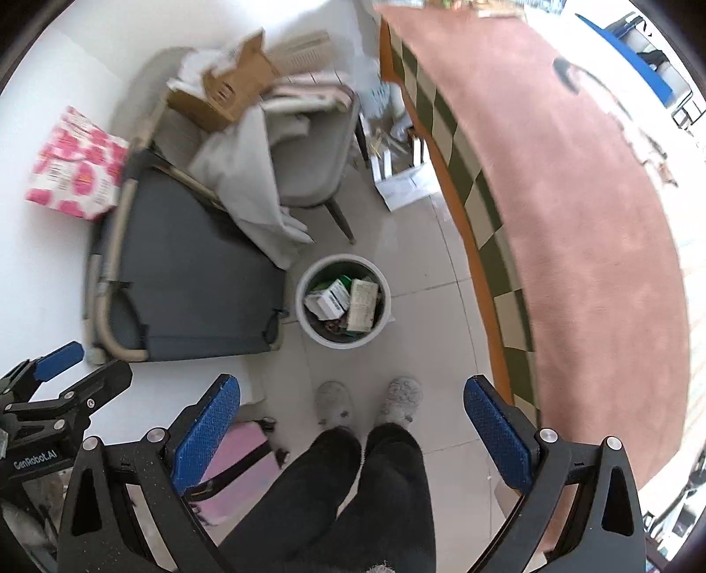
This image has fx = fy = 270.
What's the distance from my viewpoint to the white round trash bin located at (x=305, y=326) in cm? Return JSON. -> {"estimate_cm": 69.6}
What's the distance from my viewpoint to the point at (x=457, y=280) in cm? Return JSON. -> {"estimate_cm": 87.9}
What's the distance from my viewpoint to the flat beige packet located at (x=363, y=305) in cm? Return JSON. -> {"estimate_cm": 70.5}
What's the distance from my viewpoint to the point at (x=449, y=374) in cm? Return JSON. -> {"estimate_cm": 85.2}
